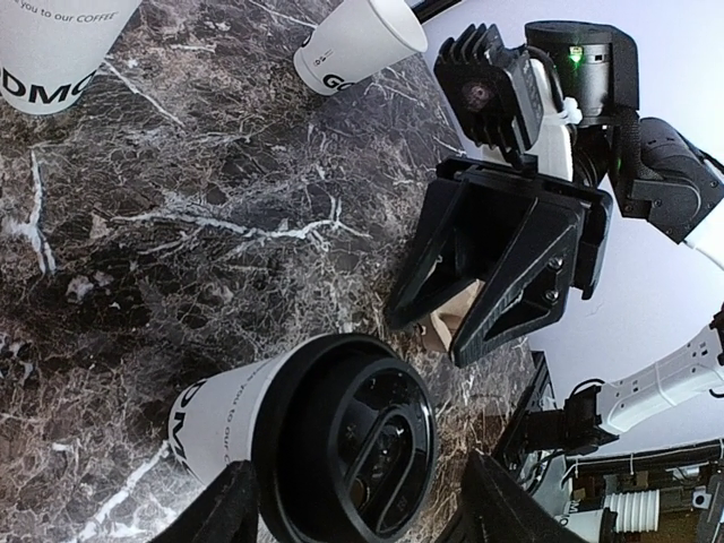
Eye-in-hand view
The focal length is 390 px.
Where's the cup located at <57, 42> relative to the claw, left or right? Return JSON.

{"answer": "left"}

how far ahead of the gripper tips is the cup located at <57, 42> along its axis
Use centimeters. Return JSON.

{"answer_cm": 8.3}

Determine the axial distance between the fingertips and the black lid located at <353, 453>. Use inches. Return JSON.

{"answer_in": 0.7}

